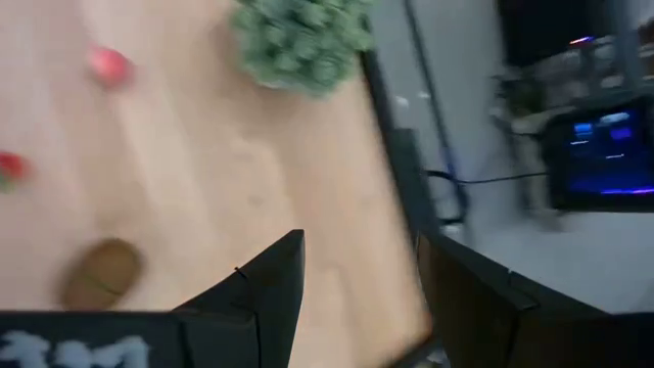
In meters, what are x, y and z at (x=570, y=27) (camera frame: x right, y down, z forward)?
(1.362, -0.905, 1.870)

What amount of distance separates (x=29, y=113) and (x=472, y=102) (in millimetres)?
1993

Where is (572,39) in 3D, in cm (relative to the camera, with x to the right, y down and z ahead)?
(137.8, -83.8, 187.6)

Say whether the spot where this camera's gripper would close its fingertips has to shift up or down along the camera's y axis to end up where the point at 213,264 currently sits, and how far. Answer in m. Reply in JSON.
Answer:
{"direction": "down", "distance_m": 0.064}

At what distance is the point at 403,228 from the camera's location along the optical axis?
1.621 ft

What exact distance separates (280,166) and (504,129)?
2.013 m

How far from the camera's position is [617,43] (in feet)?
5.702

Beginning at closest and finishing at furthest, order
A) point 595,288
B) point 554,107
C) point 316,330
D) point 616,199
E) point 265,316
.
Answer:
point 265,316 → point 316,330 → point 616,199 → point 554,107 → point 595,288

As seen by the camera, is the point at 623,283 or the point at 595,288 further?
the point at 623,283

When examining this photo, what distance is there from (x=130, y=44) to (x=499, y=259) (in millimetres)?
2062

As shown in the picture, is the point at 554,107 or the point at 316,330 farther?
the point at 554,107

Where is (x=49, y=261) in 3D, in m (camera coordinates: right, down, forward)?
(-0.245, 0.065, 0.287)

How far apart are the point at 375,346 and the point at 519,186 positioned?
198.0cm

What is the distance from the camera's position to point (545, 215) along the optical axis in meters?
1.977

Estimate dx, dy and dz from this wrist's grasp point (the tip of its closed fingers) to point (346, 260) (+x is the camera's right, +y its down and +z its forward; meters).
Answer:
(0.011, 0.078, 0.332)

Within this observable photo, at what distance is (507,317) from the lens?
2.38 inches

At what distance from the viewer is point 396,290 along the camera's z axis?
480 millimetres

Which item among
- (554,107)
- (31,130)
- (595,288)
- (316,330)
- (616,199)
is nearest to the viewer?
(31,130)

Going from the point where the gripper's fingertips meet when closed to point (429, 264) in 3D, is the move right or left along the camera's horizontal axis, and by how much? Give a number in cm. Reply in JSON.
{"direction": "right", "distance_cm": 1.8}

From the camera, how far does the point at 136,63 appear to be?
0.333 meters

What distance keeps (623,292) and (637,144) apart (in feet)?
5.424

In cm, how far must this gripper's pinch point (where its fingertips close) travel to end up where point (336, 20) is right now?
24.9

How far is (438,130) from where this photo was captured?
1.757 m

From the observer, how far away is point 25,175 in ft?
0.928

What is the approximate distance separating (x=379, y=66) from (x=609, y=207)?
6.515ft

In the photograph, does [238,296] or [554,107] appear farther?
[554,107]

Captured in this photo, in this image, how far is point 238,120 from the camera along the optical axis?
0.382m
